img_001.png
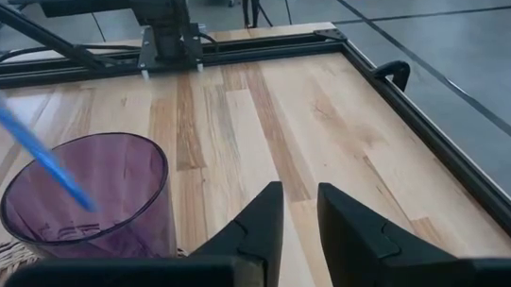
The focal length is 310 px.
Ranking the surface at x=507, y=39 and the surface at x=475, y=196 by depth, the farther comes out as the surface at x=507, y=39.
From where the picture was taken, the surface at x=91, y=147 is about 22.2 centimeters away.
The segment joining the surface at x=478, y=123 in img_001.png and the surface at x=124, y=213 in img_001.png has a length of 215.6 centimeters.
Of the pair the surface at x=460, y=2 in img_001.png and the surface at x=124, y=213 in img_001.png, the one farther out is the surface at x=460, y=2 in img_001.png.
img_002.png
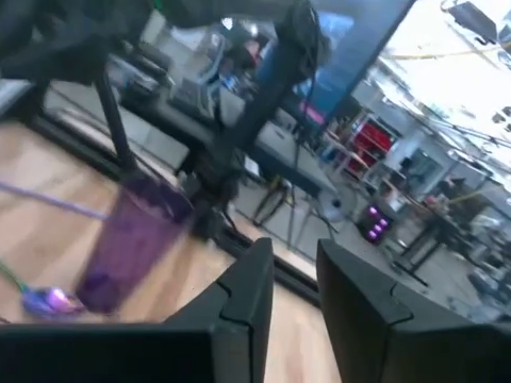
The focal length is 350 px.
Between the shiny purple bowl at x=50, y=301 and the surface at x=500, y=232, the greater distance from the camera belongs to the surface at x=500, y=232.
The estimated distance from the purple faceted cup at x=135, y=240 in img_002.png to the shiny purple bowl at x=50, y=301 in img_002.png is 11.8 centimeters.
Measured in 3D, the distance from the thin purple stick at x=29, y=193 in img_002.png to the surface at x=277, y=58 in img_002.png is 43.1 centimeters.
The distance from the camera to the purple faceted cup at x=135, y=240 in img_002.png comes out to 35.7 centimeters.
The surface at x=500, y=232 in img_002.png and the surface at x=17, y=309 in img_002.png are 550.9 centimeters apart.
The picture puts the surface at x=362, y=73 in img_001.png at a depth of 58.8 centimeters.
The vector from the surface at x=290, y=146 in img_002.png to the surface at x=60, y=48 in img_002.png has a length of 110.9 centimeters.
